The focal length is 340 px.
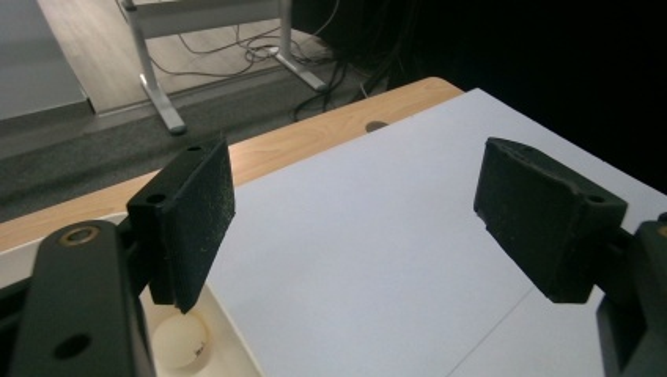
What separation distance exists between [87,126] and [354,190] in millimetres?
1583

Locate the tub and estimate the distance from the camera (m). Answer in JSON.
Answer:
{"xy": [180, 343], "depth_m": 0.286}

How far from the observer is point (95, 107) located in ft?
5.312

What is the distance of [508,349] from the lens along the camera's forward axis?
0.320 metres

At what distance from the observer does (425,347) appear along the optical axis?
0.312 m

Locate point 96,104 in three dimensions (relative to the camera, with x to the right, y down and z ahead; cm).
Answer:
(-114.5, -40.9, 163.9)

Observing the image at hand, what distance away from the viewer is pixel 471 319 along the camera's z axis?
337 millimetres

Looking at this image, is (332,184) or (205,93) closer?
(332,184)

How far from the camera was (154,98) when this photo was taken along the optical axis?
5.407 feet

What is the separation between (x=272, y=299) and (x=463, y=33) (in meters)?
1.497

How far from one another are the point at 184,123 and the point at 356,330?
57.88 inches

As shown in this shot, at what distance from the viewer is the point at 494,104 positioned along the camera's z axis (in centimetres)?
64.9

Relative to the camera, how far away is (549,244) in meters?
0.081

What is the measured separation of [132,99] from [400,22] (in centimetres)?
140.3

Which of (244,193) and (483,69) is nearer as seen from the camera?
(244,193)

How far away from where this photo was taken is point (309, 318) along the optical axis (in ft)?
1.046

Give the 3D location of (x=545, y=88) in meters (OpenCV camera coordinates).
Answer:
(0.769, -0.364, 1.230)

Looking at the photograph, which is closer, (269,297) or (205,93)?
(269,297)
